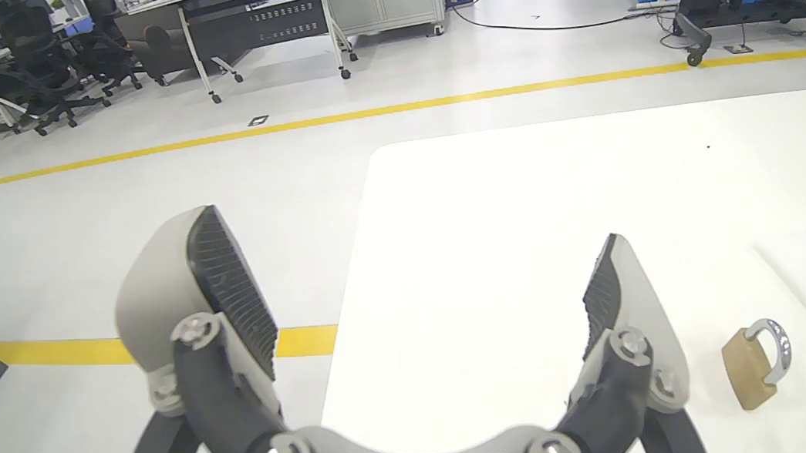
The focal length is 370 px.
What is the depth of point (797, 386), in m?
0.236
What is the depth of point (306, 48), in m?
3.270
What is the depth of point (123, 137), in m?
2.603
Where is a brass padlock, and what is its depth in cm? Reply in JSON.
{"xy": [754, 380], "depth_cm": 22.6}
